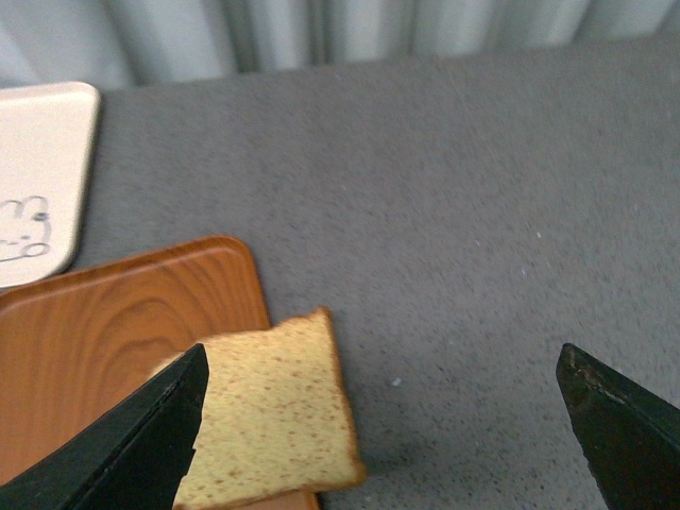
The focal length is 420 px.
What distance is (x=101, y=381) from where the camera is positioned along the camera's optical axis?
30.6 cm

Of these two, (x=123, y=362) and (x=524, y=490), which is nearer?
(x=524, y=490)

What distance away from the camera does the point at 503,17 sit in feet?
1.72

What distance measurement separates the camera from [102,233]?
0.38 meters

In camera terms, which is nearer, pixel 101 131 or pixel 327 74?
pixel 101 131

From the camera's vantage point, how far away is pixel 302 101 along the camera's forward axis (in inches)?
18.82

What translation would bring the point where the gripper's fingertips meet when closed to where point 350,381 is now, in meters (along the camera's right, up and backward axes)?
(-0.001, -0.066, -0.207)

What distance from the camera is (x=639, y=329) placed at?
1.060 ft

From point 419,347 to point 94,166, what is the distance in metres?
0.37

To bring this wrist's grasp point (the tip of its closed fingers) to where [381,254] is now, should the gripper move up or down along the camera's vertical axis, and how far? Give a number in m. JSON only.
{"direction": "up", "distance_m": 0.027}

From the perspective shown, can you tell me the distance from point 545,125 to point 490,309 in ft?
0.78

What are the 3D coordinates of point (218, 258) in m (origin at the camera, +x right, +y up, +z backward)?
(-0.104, 0.001, -0.361)

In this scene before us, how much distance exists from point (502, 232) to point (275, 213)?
8.04 inches

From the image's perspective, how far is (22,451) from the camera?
28.2 cm

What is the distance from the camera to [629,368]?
0.31m

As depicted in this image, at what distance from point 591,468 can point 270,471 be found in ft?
0.67

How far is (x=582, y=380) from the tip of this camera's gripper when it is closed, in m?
0.05

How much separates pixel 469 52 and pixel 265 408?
498mm

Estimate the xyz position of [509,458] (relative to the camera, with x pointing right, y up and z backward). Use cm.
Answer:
(11.2, -13.2, -27.8)

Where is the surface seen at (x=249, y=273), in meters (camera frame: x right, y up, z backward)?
(-0.075, -0.011, -0.351)

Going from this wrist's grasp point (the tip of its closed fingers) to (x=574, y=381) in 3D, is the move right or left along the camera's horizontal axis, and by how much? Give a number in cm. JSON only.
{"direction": "right", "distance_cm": 4.4}

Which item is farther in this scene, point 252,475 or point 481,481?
point 481,481

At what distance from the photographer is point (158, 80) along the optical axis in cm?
50.9

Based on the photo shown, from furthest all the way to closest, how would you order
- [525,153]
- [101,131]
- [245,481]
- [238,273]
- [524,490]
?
1. [101,131]
2. [525,153]
3. [238,273]
4. [524,490]
5. [245,481]

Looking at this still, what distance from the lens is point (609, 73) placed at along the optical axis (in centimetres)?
49.3

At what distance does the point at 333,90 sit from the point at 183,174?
0.647ft

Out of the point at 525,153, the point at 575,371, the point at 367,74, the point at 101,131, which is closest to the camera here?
the point at 575,371
